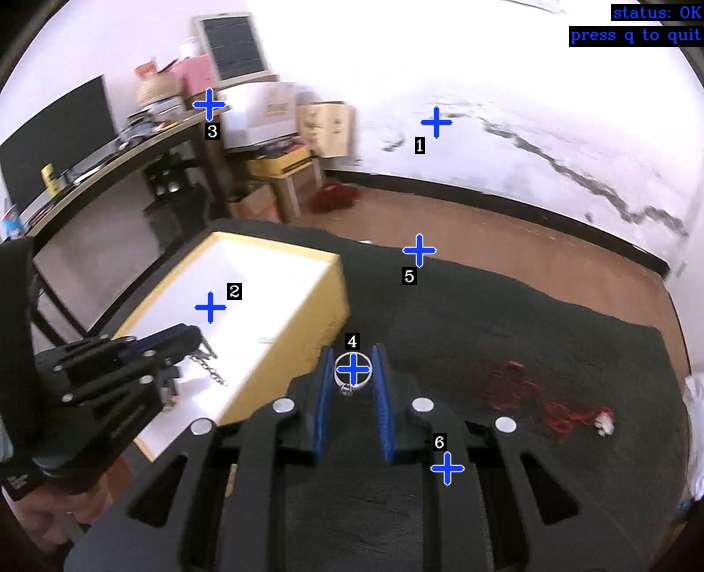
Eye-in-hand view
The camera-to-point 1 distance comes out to 1.220 meters.
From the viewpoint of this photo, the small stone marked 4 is 0.128 meters away.
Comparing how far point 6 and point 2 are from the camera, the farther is point 2.
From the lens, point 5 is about 1.224 meters away.
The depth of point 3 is 1.059 meters.
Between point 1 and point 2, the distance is 1.408 meters.
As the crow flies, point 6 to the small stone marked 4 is 0.079 meters.
